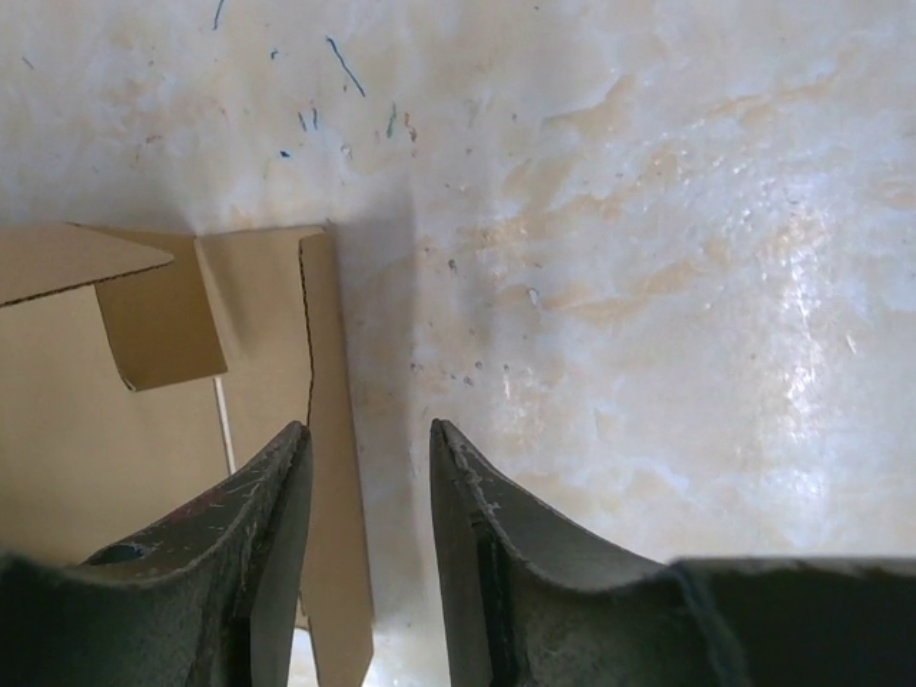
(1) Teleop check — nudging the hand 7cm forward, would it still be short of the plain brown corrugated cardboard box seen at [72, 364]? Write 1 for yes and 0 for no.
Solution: 1
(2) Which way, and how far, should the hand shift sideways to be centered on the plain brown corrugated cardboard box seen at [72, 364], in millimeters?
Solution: left: 148mm
